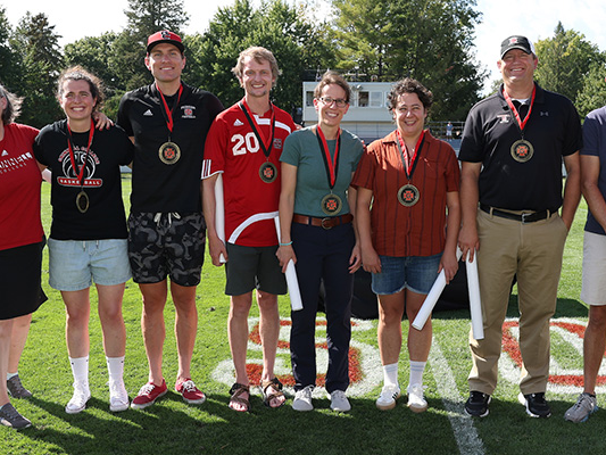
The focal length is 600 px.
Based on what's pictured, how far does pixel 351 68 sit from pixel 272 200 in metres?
48.2

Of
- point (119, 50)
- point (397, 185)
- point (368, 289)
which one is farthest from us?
point (119, 50)

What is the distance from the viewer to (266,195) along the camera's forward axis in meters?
3.88

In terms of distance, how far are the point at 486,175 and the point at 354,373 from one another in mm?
1882

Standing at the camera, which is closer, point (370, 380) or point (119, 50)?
point (370, 380)

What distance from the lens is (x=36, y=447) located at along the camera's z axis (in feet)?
11.7

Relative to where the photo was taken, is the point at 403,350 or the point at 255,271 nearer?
the point at 255,271

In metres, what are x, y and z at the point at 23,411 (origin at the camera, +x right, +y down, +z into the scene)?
(-1.81, 1.20, 4.07)

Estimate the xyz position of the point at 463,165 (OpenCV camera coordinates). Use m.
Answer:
(1.01, -0.39, 3.70)

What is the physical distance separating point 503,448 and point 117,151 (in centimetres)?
294

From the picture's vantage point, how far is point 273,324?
4.12 meters

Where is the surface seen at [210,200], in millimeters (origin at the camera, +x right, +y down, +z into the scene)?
(-582, -171, 3876)

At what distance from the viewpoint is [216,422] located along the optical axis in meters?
3.80

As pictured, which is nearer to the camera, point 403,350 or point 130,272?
point 130,272

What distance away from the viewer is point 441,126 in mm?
47437

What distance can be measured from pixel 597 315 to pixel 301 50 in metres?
49.5

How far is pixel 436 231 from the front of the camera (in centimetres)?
372

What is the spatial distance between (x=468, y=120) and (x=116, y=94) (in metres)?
53.3

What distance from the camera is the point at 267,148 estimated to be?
12.7 ft

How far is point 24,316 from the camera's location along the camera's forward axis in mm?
4214

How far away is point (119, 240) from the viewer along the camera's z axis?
3.93 m

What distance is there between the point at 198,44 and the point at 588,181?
177 feet

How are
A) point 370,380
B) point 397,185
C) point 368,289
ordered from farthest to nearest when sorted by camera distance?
point 368,289
point 370,380
point 397,185
